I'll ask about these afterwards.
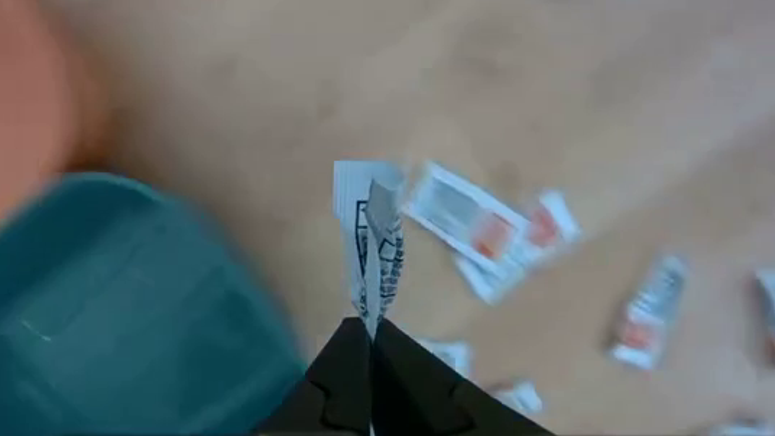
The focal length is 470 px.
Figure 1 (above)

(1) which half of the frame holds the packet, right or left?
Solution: Right.
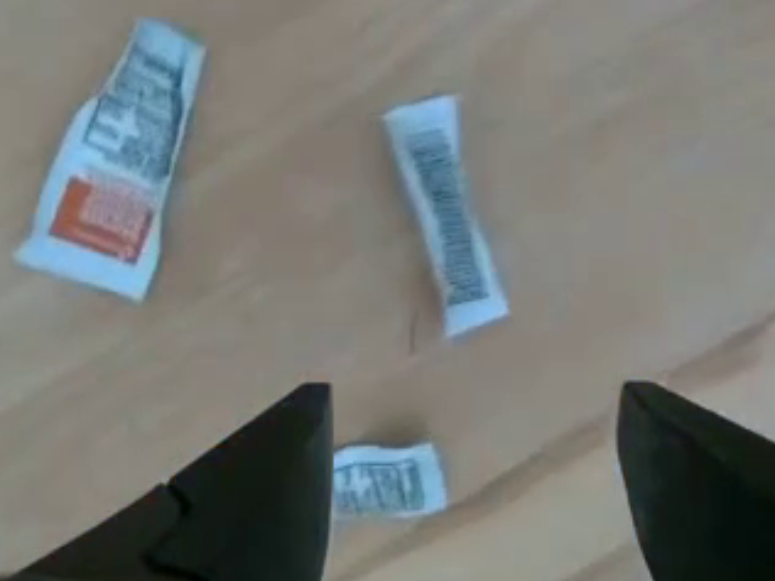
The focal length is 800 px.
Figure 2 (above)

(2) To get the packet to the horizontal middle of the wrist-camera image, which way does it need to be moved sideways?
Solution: Right.
